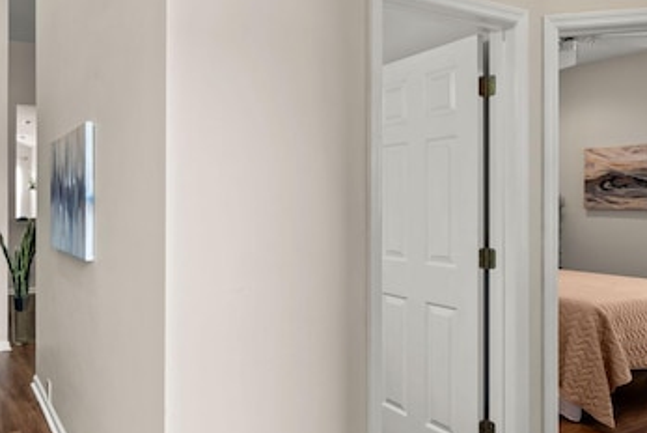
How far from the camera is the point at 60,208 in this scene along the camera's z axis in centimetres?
266

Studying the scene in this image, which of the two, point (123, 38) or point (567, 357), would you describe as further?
point (567, 357)

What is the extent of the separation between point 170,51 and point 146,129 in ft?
0.88

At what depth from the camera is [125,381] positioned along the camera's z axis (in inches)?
74.1

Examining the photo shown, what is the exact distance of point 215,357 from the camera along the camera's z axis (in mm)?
1650

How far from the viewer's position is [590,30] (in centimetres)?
262

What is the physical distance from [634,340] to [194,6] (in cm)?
362

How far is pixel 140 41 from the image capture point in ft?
5.64

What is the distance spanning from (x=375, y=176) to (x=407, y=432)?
5.13ft

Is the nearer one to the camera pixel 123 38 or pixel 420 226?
pixel 123 38

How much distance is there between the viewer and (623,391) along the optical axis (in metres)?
4.53

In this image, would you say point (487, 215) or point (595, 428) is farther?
point (595, 428)

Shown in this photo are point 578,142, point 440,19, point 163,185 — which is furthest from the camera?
point 578,142

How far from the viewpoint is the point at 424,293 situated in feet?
9.43

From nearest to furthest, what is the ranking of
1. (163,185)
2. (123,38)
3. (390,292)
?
(163,185), (123,38), (390,292)

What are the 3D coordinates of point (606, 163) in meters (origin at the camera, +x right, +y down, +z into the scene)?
(2.82, -0.55, 6.51)

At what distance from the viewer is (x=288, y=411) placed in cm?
181

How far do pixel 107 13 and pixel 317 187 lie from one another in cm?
105

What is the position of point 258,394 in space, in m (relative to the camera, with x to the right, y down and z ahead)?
(-0.20, 0.53, 1.74)

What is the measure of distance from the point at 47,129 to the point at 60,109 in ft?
1.48

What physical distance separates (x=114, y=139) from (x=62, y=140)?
2.78 feet

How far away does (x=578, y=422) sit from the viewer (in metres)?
3.85

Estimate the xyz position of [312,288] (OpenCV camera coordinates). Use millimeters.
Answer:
(-45, 227, 1866)
